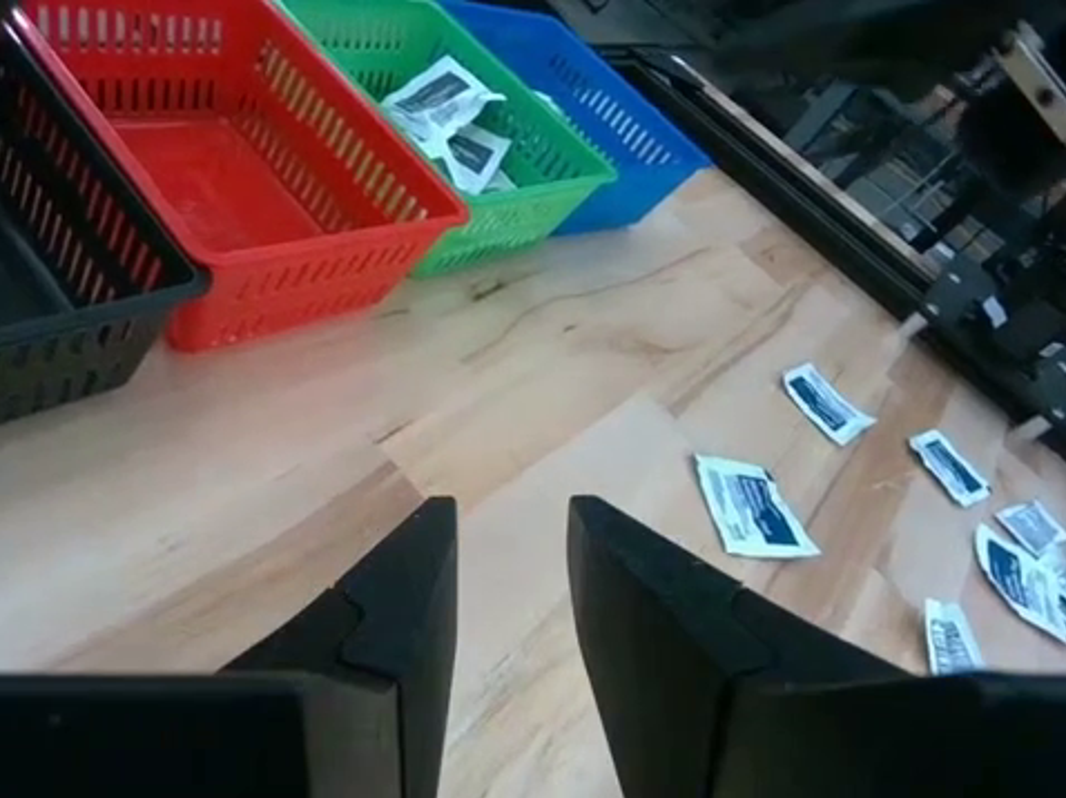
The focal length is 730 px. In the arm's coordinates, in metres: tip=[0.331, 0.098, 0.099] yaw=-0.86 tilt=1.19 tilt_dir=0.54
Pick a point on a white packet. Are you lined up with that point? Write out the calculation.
White packet: at (754, 522)
Spot straight below the gripper: (322, 773)
Offset right in the image ~ 0.177 m
Offset up in the image ~ 0.126 m
Image right, in the arm's axes = (cos(yaw), sin(yaw)) = (cos(-0.86), sin(-0.86)) = (0.652, -0.758)
Image up, in the arm's axes = (-sin(yaw), cos(yaw)) = (0.758, 0.652)
Move = offset right * image right + offset up * image up = 0.177 * (0.652, -0.758) + 0.126 * (0.758, 0.652) = (0.211, -0.052) m
New position = tip + move = (0.331, 0.098) + (0.211, -0.052) = (0.542, 0.046) m
Length of the move = sqrt(0.211**2 + (-0.052)**2) = 0.217 m
Lined up (within 0.02 m)? 0.217 >= 0.02, so no
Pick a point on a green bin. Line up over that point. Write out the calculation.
Green bin: at (384, 41)
Spot straight below the gripper: (322, 773)
Offset right in the image ~ -0.029 m, ignoring height (the point only appears right of the landing spot because of the viewpoint)
Offset up in the image ~ 0.340 m
Image right, in the arm's axes = (cos(yaw), sin(yaw)) = (cos(-0.86), sin(-0.86)) = (0.652, -0.758)
Image up, in the arm's axes = (-sin(yaw), cos(yaw)) = (0.758, 0.652)
Move = offset right * image right + offset up * image up = -0.029 * (0.652, -0.758) + 0.340 * (0.758, 0.652) = (0.239, 0.244) m
New position = tip + move = (0.331, 0.098) + (0.239, 0.244) = (0.570, 0.342) m
Length of the move = sqrt(0.239**2 + 0.244**2) = 0.342 m
Lined up to begin with (within 0.02 m)? 0.342 >= 0.02, so no
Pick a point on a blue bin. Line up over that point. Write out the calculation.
Blue bin: at (531, 43)
Spot straight below the gripper: (322, 773)
Offset right in the image ~ 0.062 m
Offset up in the image ~ 0.429 m
Image right, in the arm's axes = (cos(yaw), sin(yaw)) = (cos(-0.86), sin(-0.86)) = (0.652, -0.758)
Image up, in the arm's axes = (-sin(yaw), cos(yaw)) = (0.758, 0.652)
Move = offset right * image right + offset up * image up = 0.062 * (0.652, -0.758) + 0.429 * (0.758, 0.652) = (0.366, 0.233) m
New position = tip + move = (0.331, 0.098) + (0.366, 0.233) = (0.697, 0.331) m
Length of the move = sqrt(0.366**2 + 0.233**2) = 0.434 m
Lined up to begin with (within 0.02 m)? 0.434 >= 0.02, so no
